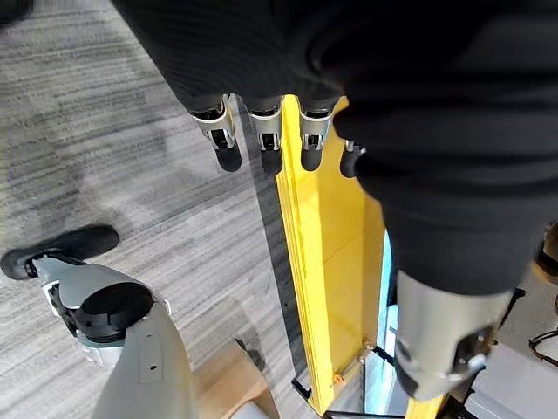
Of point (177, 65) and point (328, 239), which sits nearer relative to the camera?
point (177, 65)

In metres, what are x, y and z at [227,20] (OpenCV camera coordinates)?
(-0.013, -0.045, 0.061)

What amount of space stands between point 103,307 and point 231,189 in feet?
1.621

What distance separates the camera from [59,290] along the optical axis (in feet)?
1.140

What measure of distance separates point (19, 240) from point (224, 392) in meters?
0.604

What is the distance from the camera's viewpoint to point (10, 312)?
1.709 ft

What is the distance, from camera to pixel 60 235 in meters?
0.534

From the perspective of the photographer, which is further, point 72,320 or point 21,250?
point 21,250

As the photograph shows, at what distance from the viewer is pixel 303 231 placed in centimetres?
70.4

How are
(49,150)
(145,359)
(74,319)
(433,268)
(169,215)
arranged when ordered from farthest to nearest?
(169,215)
(49,150)
(74,319)
(145,359)
(433,268)

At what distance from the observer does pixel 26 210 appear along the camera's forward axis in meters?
0.493

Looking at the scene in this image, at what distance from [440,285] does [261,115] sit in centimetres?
12.4

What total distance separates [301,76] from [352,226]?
32.32 inches

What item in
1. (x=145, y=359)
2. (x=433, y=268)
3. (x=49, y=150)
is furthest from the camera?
(x=49, y=150)

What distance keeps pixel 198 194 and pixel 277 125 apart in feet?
1.884

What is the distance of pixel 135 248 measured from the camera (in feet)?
2.066

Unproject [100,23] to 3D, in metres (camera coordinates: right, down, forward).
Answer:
(-0.332, -0.364, 0.491)

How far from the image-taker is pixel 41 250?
513mm

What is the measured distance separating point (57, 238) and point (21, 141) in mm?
182

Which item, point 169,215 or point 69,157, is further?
point 169,215

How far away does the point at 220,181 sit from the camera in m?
0.722

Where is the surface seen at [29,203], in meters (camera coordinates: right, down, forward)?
(-0.461, -0.038, 0.493)

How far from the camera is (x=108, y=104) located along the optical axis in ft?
1.735
